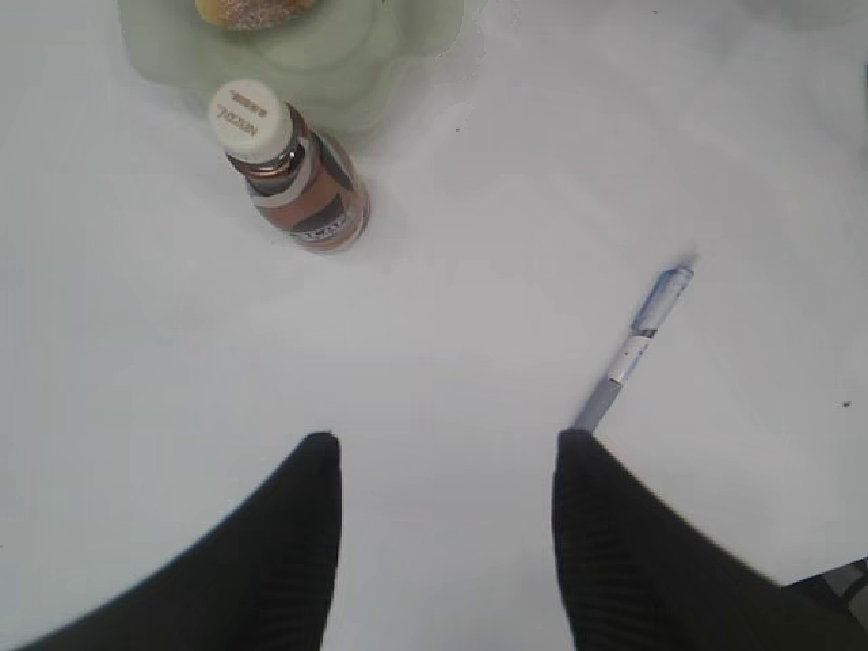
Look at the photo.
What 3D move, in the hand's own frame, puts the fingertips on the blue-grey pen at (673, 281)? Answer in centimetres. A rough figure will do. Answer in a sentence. Move 14 cm to the right, 6 cm down and 29 cm forward.
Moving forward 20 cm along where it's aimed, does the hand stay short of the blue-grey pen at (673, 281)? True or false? true
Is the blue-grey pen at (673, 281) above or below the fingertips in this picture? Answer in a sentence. In the picture, the blue-grey pen at (673, 281) is above the fingertips.
